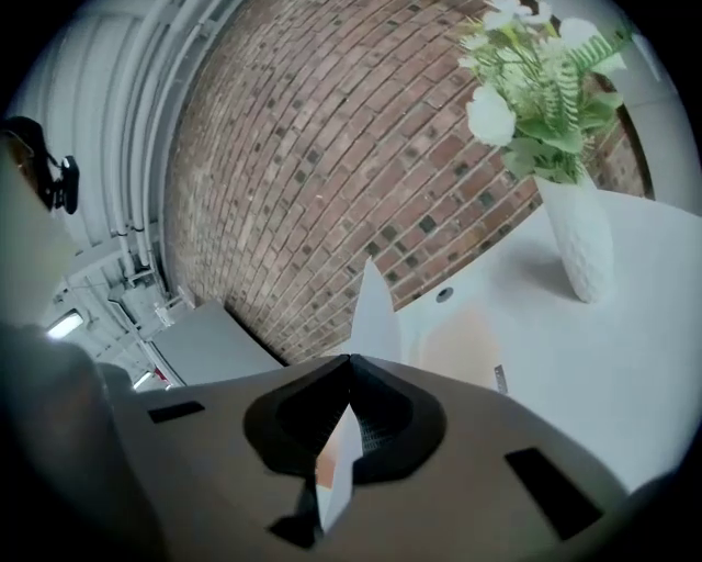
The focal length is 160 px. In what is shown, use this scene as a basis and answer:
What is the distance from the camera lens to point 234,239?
2.441ft

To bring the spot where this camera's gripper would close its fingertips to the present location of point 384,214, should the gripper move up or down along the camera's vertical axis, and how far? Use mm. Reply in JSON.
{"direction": "up", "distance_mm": 236}

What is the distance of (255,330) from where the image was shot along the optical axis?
3.484 ft

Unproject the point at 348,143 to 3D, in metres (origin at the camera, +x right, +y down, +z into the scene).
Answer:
(-0.010, -0.393, 0.420)

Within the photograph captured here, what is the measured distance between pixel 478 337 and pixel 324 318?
2.076ft

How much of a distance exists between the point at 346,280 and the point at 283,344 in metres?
0.711

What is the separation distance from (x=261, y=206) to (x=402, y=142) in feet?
1.868

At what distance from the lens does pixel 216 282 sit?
990mm

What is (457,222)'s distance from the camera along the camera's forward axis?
421mm

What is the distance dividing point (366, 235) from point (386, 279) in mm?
168

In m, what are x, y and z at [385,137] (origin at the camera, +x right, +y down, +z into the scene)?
(0.096, -0.386, 0.384)

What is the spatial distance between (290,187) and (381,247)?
1.281 feet

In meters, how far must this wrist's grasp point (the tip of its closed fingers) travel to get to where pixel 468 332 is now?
0.301

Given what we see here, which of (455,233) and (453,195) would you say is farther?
(455,233)

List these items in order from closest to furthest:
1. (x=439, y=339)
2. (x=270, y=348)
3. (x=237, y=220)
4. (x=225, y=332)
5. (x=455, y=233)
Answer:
(x=439, y=339) < (x=455, y=233) < (x=237, y=220) < (x=225, y=332) < (x=270, y=348)

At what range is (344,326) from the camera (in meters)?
0.737

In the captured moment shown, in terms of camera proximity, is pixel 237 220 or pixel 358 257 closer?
pixel 358 257

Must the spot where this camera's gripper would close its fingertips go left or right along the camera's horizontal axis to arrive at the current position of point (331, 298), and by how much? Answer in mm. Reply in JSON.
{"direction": "left", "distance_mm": 76}

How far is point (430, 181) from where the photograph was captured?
40.1cm

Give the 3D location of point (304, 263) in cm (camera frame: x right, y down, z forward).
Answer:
(-19.2, -4.2, 65.8)

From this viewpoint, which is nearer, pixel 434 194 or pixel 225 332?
pixel 434 194

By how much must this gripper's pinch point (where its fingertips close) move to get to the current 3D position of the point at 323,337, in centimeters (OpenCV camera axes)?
(-14.2, 27.7, 71.8)

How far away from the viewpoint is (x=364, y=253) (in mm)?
558

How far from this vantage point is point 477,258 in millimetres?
419

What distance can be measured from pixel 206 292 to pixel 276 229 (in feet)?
3.567

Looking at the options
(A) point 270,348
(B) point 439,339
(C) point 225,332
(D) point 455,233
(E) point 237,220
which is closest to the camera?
(B) point 439,339

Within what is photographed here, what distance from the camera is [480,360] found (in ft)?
0.695
